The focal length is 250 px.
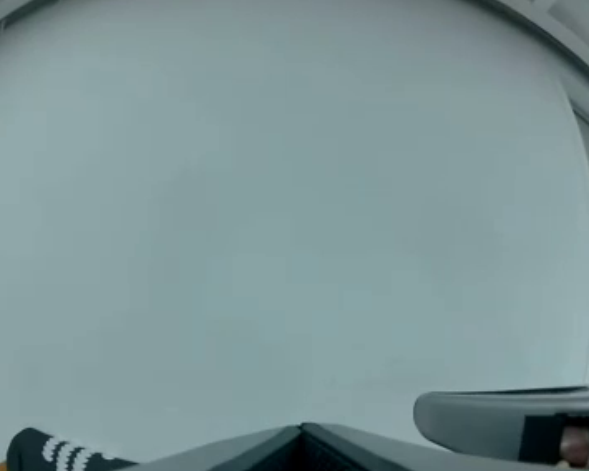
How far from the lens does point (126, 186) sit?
2.000ft

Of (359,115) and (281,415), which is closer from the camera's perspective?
(281,415)

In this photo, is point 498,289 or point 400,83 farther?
point 400,83

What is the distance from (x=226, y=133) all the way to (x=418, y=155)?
19.90 inches

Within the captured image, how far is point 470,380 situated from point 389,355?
0.271 metres

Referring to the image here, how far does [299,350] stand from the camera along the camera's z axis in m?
0.529

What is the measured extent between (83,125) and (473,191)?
1.167 meters

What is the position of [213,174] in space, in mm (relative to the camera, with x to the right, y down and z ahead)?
(-197, -155, 622)

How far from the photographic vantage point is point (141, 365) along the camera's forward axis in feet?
1.640

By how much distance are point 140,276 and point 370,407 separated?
65.9 cm

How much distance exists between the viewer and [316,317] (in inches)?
21.64

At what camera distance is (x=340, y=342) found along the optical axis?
53.8 cm

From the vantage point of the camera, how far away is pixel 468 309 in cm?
57.0

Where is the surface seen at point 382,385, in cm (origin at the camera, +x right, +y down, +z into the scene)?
(22.0, 35.3, 51.4)

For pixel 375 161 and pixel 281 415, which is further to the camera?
pixel 375 161

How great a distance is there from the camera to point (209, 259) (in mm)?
571

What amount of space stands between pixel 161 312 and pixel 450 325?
726mm

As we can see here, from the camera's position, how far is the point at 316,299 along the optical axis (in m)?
0.560

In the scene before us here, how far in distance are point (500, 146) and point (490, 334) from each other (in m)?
0.593

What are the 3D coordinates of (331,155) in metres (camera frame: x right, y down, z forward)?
(0.091, -0.205, 0.648)

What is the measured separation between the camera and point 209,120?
0.661 metres
